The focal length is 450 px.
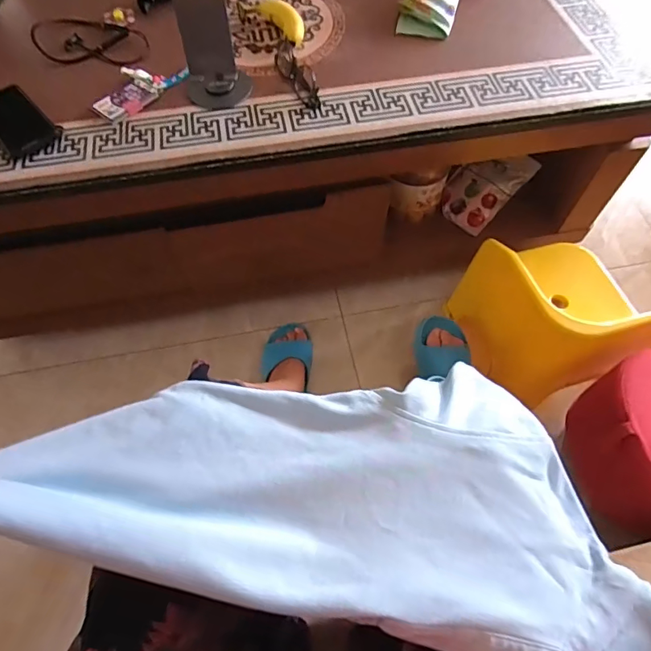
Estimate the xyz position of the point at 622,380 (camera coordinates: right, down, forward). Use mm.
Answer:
(444, 82, 678)

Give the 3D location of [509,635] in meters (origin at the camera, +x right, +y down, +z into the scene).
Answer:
(0.128, 0.217, 0.318)

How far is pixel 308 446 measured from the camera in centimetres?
41.1

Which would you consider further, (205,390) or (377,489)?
(205,390)

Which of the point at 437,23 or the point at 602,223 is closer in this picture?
the point at 437,23

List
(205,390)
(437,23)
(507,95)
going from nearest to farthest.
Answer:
(205,390)
(507,95)
(437,23)

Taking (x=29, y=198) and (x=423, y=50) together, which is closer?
(x=29, y=198)

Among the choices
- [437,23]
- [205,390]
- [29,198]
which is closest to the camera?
[205,390]

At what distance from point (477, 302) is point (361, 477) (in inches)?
21.53

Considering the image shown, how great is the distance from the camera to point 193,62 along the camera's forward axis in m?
0.646

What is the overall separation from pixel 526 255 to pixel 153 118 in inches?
28.25

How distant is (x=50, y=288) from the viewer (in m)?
0.870

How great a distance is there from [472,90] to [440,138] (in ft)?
0.369

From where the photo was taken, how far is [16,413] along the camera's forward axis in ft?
2.968

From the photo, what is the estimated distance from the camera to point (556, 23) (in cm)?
79.5

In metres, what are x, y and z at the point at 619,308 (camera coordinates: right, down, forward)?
(0.513, -0.029, 0.792)

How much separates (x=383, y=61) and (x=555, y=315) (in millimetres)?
498

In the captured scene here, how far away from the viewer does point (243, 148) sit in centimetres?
65.3

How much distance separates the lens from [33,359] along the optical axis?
99.2 cm

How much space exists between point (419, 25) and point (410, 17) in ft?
0.079

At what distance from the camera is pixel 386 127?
0.674 meters

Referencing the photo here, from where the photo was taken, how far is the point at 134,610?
1.183 feet

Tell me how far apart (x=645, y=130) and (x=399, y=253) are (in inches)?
18.72
